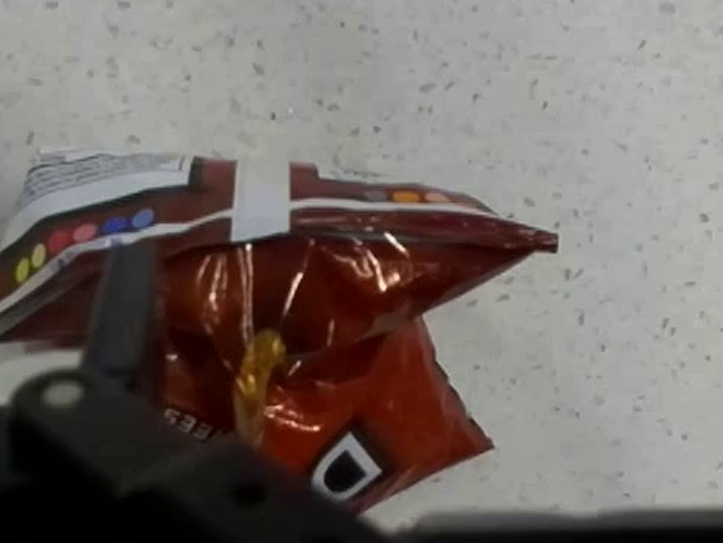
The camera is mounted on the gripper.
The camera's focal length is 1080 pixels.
**Question:** Please tell me the depth of point x=189, y=74 as seen from the camera.
**Answer:** 0.275 metres

**Question:** Estimate, in the real 3D scene, the distance from point x=189, y=74 to point x=503, y=391.
**Answer:** 0.137 metres

**Question:** Which is nearer to us in this shot, point x=216, y=378 or point x=503, y=391?
**Answer:** Point x=216, y=378

**Question:** does point x=110, y=341 sit closer to the lens than point x=354, y=215 does
(yes/no)
**Answer:** Yes

**Question:** Tell me: point x=25, y=270 or point x=184, y=499, which is nearer the camera?
**Answer:** Point x=184, y=499

